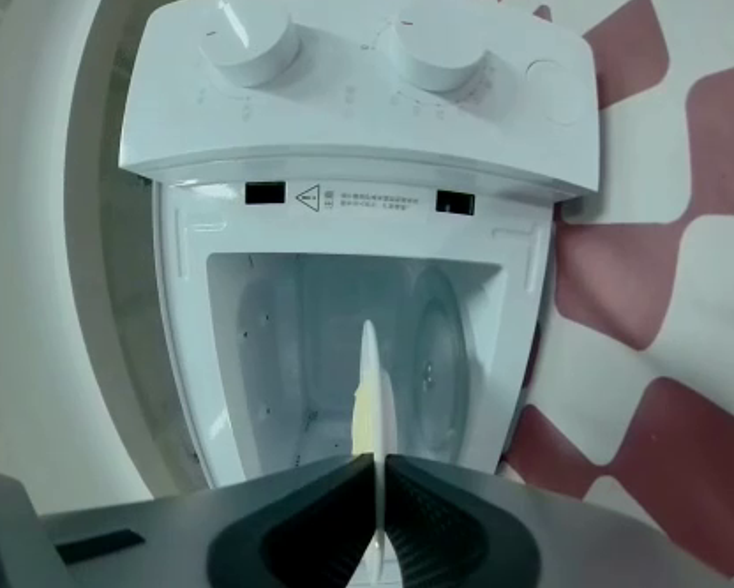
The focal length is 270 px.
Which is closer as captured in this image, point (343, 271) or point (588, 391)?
point (588, 391)

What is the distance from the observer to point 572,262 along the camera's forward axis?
0.475 ft

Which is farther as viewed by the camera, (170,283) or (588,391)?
(170,283)

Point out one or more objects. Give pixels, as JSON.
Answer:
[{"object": "plate", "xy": [369, 384]}]

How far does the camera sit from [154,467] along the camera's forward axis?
48.39 inches

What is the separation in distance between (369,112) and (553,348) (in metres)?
0.181

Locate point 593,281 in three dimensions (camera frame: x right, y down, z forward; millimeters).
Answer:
(132, -11, 126)

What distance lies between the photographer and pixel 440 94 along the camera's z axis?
0.336 feet

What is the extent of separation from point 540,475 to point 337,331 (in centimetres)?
33.3

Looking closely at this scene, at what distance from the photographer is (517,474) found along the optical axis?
0.170m

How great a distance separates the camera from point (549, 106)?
0.103m

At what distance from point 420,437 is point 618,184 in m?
0.319

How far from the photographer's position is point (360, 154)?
0.375ft

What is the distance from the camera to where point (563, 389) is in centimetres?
14.4

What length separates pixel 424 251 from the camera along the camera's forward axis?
5.84 inches

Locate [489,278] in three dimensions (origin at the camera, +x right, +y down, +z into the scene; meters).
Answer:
(0.083, -0.012, 0.171)

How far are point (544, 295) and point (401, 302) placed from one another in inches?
10.08

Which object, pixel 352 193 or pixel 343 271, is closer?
pixel 352 193
